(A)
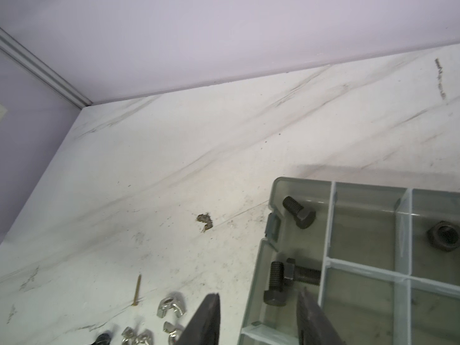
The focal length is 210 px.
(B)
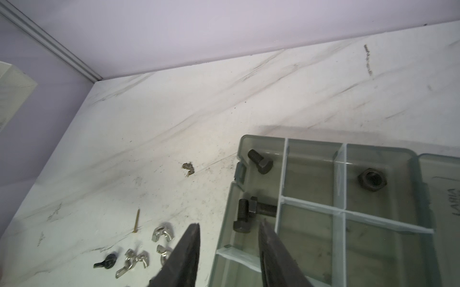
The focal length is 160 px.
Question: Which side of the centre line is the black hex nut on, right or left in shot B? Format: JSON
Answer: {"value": "right"}

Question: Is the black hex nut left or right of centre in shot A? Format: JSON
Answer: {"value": "right"}

